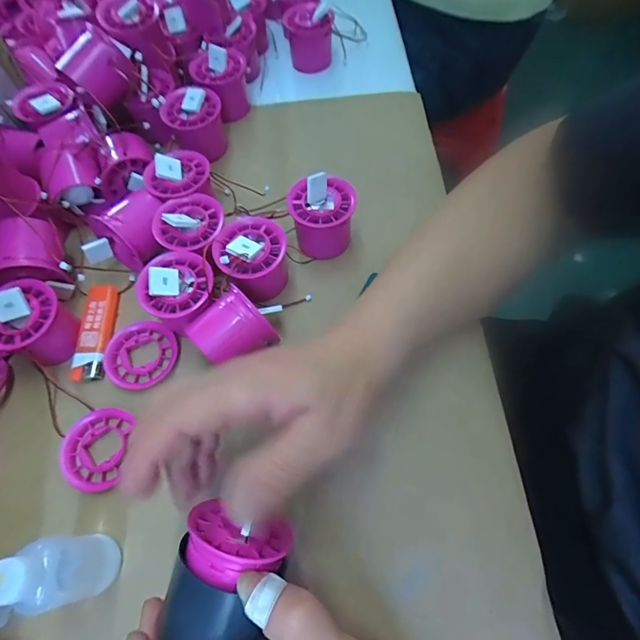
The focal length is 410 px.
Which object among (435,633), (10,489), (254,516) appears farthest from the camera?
(10,489)

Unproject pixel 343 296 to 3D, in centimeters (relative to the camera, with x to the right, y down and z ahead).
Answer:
(1.9, -2.0, 34.9)

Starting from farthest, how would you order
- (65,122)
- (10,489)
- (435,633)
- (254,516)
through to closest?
1. (65,122)
2. (10,489)
3. (435,633)
4. (254,516)

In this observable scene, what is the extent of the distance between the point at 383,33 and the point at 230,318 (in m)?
0.43

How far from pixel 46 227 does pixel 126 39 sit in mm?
200

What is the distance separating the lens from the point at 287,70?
1.602 feet

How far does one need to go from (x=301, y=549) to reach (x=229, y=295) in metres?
0.17

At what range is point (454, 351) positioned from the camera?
1.046ft

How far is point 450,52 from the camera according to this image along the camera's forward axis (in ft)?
2.33

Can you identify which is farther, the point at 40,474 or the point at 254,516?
the point at 40,474

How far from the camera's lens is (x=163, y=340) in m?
0.34

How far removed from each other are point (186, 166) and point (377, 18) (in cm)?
32.8

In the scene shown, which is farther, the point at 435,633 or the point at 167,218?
the point at 167,218

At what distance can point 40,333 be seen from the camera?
29.8 centimetres

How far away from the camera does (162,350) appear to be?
1.087 feet

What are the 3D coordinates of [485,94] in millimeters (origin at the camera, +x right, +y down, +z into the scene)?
(330, -448, 821)

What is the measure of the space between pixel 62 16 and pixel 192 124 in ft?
0.60

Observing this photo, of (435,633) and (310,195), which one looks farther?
(310,195)

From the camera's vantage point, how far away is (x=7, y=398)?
322mm

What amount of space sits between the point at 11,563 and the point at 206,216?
251 millimetres

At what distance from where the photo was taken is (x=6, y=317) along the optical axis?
0.972 feet

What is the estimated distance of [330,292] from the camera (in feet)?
1.15

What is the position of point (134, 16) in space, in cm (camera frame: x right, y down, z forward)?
(-17.4, -28.4, 38.7)
